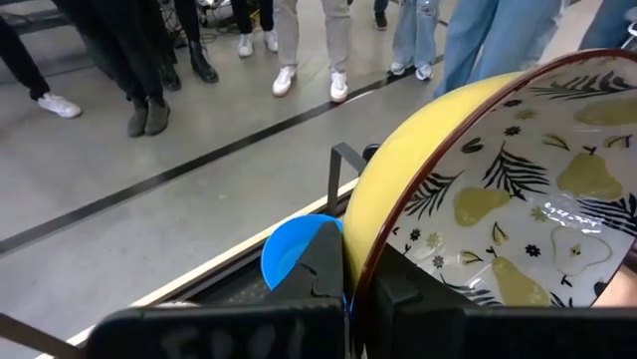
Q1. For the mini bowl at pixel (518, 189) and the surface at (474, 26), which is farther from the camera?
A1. surface at (474, 26)

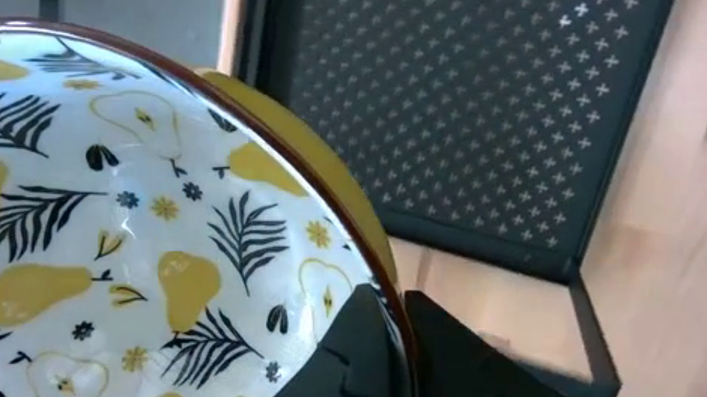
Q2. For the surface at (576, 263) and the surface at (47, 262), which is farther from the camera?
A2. surface at (576, 263)

